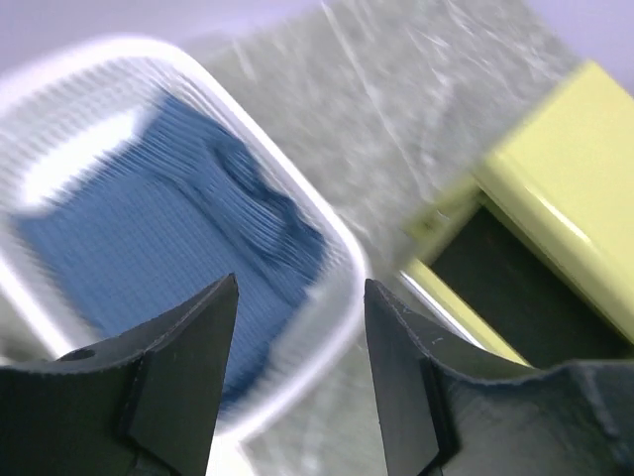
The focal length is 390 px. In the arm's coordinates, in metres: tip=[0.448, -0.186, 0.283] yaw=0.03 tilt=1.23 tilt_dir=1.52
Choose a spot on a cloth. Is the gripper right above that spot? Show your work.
Cloth: pixel (179, 213)
Where the gripper would land: (258, 336)
Offset right in the image ≈ -0.080 m
Offset up in the image ≈ 0.111 m
Image right, in the arm's axes = (cos(yaw), sin(yaw)) = (cos(0.03), sin(0.03)) = (1.000, 0.030)
Image up, in the arm's axes = (-sin(yaw), cos(yaw)) = (-0.030, 1.000)
Move = offset right × image right + offset up × image up = -0.080 × (1.000, 0.030) + 0.111 × (-0.030, 1.000) = (-0.083, 0.109) m
Target = tip + move = (0.448, -0.186) + (-0.083, 0.109) = (0.365, -0.077) m
Length of the move = √((-0.083)² + 0.109²) = 0.137 m
Lined up (within 0.02 m)? 0.137 ≥ 0.02, so no
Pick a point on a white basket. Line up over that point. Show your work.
White basket: pixel (95, 88)
Where the gripper would land: (258, 336)
Offset right in the image ≈ -0.173 m
Offset up in the image ≈ 0.231 m
Image right, in the arm's axes = (cos(yaw), sin(yaw)) = (cos(0.03), sin(0.03)) = (1.000, 0.030)
Image up, in the arm's axes = (-sin(yaw), cos(yaw)) = (-0.030, 1.000)
Move = offset right × image right + offset up × image up = -0.173 × (1.000, 0.030) + 0.231 × (-0.030, 1.000) = (-0.180, 0.226) m
Target = tip + move = (0.448, -0.186) + (-0.180, 0.226) = (0.268, 0.040) m
Length of the move = √((-0.180)² + 0.226²) = 0.289 m
Lined up before the move (within 0.02 m)? 0.289 ≥ 0.02, so no
